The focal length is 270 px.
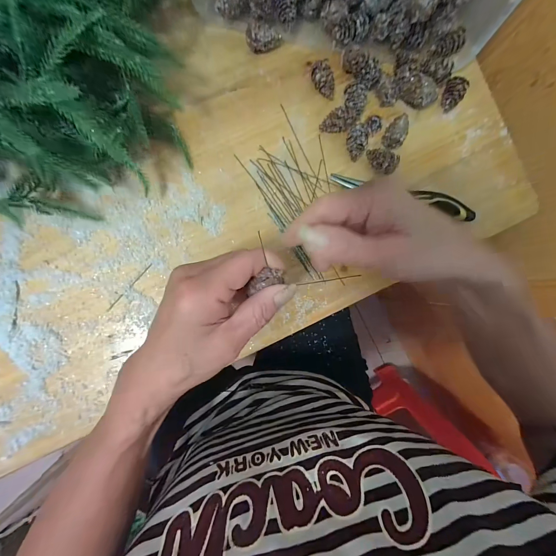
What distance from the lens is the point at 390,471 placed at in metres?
0.208

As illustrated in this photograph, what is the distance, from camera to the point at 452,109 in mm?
309

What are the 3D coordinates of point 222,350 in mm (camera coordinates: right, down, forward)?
(-35, 47, 175)

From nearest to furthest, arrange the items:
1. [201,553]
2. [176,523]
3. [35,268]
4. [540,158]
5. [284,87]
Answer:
1. [201,553]
2. [176,523]
3. [35,268]
4. [284,87]
5. [540,158]

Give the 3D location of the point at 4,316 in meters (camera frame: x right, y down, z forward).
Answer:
(-0.265, 0.038, 0.265)

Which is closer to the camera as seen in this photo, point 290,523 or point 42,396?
point 290,523

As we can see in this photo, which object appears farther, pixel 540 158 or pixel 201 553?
pixel 540 158

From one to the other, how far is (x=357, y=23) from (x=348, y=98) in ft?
0.222

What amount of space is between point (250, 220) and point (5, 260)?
0.796 ft

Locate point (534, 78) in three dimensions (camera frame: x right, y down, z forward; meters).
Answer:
(0.304, -0.237, 0.324)

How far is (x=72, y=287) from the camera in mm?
273

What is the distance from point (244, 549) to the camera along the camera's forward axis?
16.6 centimetres

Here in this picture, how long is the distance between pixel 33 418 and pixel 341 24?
0.501 meters

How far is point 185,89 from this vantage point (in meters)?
0.283

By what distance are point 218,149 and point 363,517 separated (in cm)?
33.8

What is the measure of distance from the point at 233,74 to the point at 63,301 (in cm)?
29.4

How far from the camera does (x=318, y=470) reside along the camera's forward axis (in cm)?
21.4

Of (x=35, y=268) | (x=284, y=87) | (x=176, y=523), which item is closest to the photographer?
(x=176, y=523)

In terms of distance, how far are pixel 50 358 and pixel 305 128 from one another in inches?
13.94

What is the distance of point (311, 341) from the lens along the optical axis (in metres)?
0.425

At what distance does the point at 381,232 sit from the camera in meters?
0.179

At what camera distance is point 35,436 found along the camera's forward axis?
0.271 metres

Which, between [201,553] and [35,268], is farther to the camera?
[35,268]
